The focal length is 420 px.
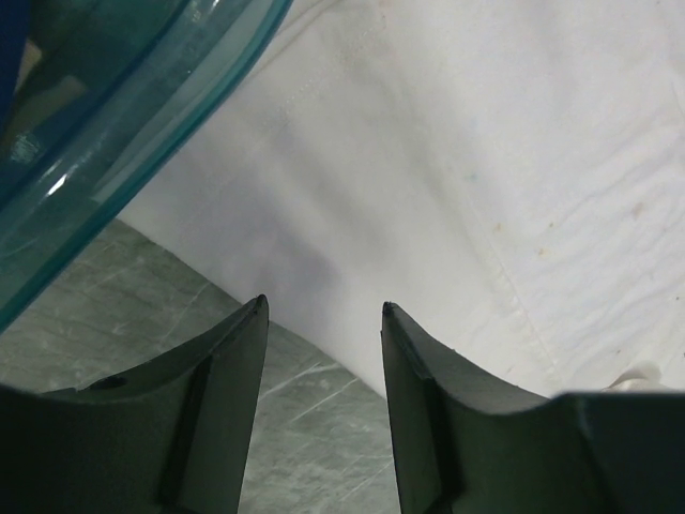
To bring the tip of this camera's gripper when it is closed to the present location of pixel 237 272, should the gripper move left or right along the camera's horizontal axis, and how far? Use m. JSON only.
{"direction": "left", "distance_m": 0.040}

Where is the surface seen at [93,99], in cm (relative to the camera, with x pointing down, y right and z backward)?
(-4.4, -6.7, -11.3)

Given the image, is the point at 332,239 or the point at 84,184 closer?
the point at 84,184

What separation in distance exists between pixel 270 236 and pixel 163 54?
0.09m

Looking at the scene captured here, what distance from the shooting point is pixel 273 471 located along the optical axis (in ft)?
0.84

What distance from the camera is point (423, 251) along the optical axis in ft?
0.74

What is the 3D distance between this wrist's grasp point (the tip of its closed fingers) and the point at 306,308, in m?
0.06

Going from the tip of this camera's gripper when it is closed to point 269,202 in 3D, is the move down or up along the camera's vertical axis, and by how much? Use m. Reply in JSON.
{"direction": "up", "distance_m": 0.042}

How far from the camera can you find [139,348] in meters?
0.18

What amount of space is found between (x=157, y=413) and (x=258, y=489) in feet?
0.76

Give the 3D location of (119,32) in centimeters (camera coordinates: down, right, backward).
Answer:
(-7.1, -6.9, -12.9)

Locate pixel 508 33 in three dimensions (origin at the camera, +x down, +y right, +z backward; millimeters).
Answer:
(-103, 77, -190)

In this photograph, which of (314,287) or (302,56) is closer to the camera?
(302,56)

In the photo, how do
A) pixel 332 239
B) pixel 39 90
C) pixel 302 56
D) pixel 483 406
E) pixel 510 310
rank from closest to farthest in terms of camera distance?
pixel 483 406 → pixel 39 90 → pixel 302 56 → pixel 332 239 → pixel 510 310

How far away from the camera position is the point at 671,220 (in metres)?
0.33

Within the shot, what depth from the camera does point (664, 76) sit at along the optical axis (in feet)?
0.81

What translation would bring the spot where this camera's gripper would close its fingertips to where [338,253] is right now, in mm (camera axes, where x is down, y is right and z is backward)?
(-21, 5, -54)

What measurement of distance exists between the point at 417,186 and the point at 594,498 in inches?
7.22

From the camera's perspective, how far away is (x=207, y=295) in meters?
0.18

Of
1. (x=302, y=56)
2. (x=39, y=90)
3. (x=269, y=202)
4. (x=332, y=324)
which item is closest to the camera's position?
(x=39, y=90)

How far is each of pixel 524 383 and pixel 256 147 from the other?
0.29 m

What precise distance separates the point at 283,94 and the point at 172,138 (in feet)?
0.17

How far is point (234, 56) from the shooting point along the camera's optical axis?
0.12m

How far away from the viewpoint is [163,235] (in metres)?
0.16

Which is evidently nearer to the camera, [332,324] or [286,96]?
[286,96]

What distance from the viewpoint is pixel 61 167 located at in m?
0.11

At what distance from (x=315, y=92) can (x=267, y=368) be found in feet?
0.45
